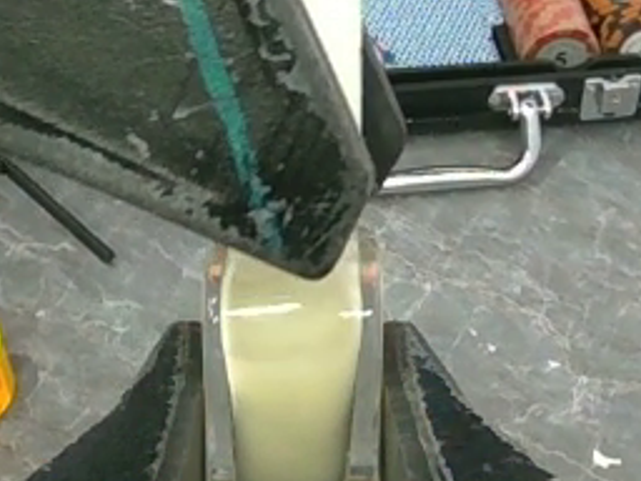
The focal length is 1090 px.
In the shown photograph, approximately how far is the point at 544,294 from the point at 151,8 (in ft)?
1.284

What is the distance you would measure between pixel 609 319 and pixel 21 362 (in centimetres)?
24.9

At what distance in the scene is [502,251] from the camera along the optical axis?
1.611 feet

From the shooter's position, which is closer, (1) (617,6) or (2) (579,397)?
(2) (579,397)

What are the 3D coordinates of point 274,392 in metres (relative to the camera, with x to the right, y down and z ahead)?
(-0.005, 0.017, 0.119)

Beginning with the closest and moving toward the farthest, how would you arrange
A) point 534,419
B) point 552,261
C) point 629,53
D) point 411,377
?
point 411,377
point 534,419
point 552,261
point 629,53

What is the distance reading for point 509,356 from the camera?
17.80 inches

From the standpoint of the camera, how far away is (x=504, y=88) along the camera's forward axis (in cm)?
51.0

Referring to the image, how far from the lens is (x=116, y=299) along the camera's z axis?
0.471 m

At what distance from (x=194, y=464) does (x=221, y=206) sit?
2.7 cm

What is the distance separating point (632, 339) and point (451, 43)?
0.179m

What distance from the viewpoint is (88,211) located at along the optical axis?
50.5 cm

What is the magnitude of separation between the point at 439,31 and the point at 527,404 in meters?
0.209

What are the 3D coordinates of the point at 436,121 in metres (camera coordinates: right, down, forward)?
(0.056, -0.058, 0.526)

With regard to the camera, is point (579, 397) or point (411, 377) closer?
point (411, 377)

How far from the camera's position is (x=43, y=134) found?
106mm

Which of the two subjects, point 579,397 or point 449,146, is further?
point 449,146

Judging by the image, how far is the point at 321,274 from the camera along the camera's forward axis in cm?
11.1

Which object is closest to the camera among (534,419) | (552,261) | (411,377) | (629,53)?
(411,377)

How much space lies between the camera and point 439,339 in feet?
1.503

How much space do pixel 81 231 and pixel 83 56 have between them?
0.385m

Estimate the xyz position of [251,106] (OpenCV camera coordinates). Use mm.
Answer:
(-7, -13, 105)

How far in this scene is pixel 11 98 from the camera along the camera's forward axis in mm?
106
